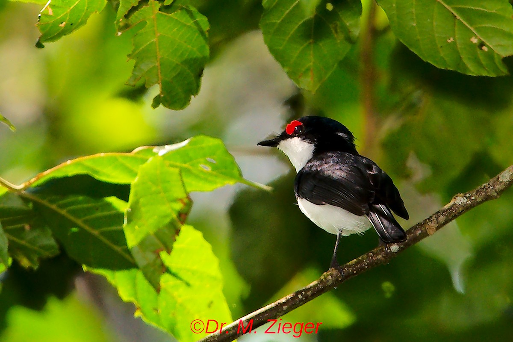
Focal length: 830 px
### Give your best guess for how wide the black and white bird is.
roughly 4 cm

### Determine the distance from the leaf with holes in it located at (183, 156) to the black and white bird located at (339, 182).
About 9 cm.

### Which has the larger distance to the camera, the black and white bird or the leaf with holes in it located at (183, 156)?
The black and white bird lies farther out.

